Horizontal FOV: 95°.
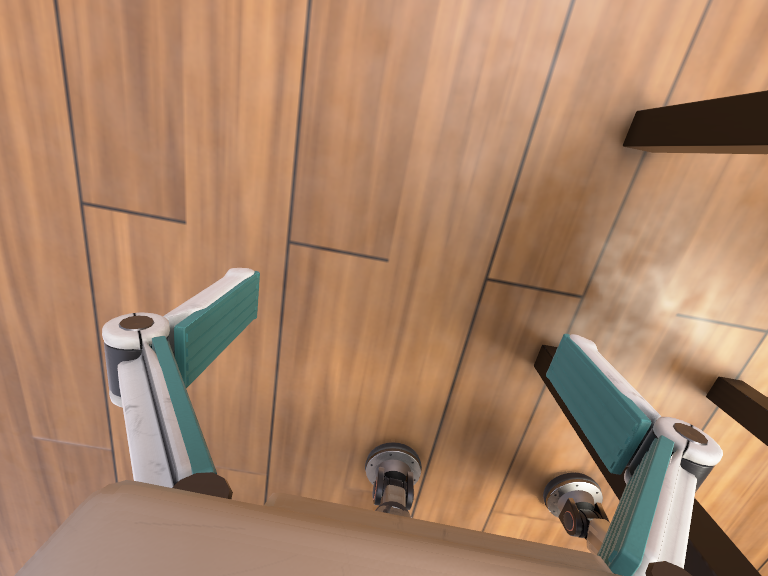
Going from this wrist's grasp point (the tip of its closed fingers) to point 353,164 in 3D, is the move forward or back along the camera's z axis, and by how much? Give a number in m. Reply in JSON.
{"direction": "forward", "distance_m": 0.276}

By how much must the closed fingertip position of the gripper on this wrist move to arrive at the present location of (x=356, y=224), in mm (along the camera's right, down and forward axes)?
(-48, -102, 304)

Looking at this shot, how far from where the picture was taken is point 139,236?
1.608 ft

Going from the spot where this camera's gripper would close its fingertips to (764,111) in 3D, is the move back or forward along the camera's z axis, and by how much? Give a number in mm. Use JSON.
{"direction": "forward", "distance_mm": 97}

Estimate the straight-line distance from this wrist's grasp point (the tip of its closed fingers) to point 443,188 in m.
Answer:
0.325

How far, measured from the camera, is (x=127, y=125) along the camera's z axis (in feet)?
1.439

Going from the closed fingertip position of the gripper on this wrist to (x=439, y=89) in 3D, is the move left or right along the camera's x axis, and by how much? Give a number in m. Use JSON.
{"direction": "right", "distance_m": 0.054}

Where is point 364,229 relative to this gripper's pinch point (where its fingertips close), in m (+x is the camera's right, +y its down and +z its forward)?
(-0.037, -0.096, 0.306)

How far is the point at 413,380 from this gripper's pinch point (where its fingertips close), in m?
0.415

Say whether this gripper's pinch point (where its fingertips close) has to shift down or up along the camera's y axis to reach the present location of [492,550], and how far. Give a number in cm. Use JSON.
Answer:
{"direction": "down", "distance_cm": 1.9}

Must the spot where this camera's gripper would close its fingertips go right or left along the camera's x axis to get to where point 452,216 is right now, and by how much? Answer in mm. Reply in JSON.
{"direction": "right", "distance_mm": 79}

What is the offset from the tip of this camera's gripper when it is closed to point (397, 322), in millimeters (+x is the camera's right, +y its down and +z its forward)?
(9, 34, 356)

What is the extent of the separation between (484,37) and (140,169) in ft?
1.470

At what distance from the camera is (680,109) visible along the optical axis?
0.350 meters

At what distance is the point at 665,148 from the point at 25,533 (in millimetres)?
1272

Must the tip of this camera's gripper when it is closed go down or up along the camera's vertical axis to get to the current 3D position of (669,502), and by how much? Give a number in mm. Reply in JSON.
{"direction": "down", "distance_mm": 34}

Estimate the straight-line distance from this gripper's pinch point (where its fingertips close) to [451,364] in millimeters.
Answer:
404

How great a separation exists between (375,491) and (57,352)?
21.66 inches

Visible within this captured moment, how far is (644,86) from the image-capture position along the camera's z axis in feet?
1.337

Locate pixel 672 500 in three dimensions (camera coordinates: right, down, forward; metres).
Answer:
(0.075, 0.055, 0.092)
